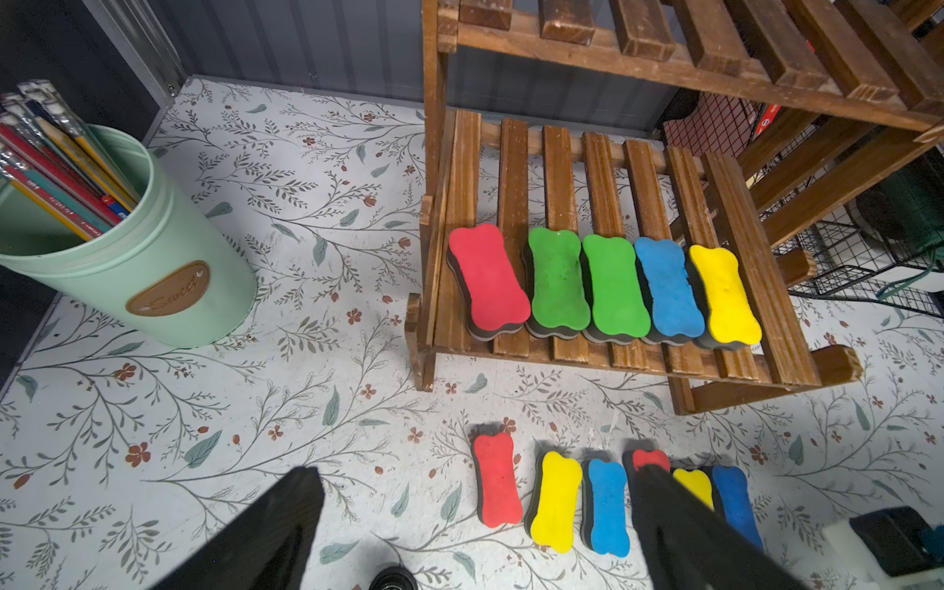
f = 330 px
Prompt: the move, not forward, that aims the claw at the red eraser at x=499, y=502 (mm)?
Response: right: 25 mm, then down: 195 mm

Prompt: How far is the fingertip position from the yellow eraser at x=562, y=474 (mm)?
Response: 251 mm

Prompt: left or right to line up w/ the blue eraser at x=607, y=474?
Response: right

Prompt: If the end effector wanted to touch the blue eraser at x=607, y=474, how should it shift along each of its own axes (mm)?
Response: right: 128 mm, then down: 194 mm, then forward: 144 mm

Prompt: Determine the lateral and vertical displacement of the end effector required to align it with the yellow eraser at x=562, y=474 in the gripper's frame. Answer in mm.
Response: right: 84 mm, then down: 190 mm

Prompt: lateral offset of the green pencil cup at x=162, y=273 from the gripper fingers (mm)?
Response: left: 229 mm

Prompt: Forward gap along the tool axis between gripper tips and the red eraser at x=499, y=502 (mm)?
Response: 119 mm

